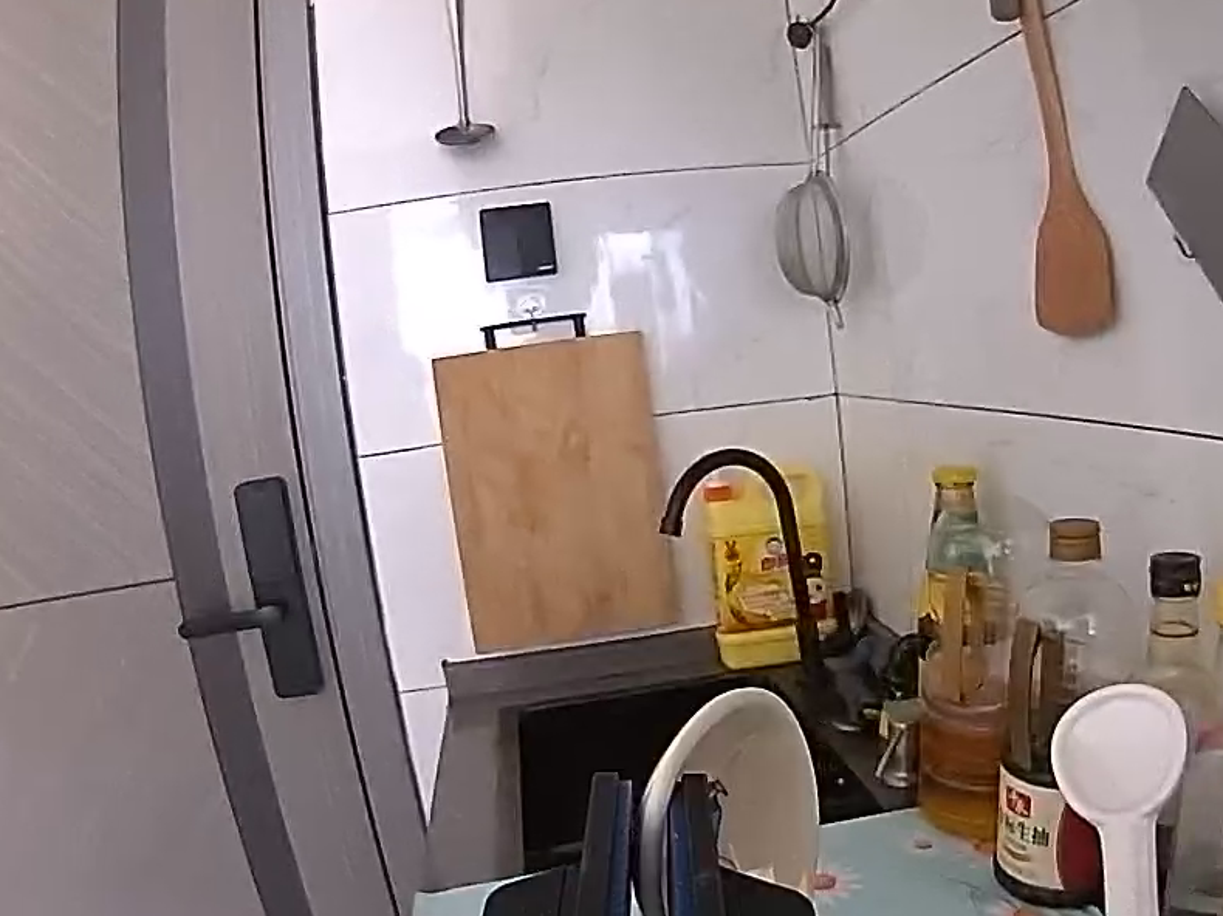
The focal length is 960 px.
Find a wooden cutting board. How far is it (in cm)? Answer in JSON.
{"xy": [551, 451], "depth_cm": 113.9}
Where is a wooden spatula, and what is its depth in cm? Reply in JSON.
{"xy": [1076, 262], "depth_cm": 60.2}
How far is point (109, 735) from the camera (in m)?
1.16
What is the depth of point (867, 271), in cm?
101.5
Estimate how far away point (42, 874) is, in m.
1.18
